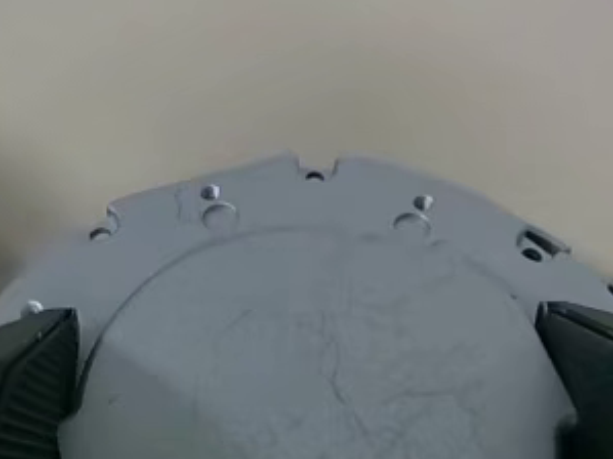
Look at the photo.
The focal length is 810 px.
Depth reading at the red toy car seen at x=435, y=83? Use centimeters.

Not in frame.

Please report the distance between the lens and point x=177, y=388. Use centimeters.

9.0 centimetres.

